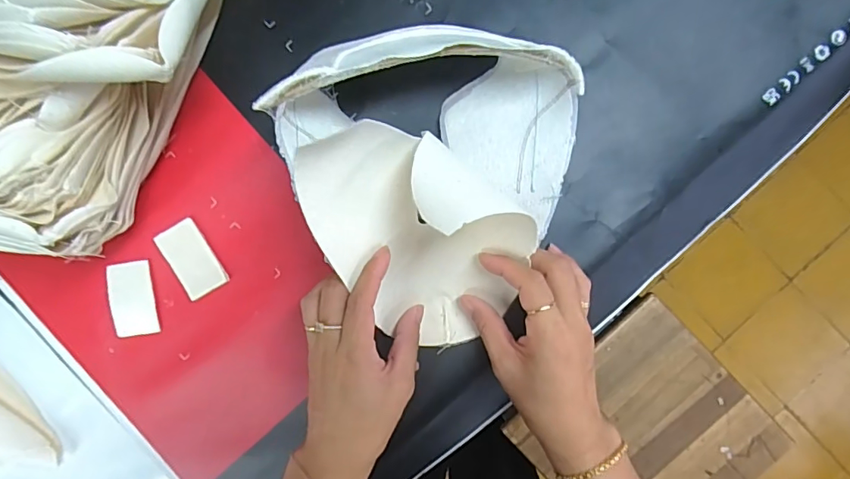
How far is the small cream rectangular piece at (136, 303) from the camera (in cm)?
37.7
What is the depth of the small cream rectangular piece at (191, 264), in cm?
37.5
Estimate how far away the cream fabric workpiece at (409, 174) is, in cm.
31.5
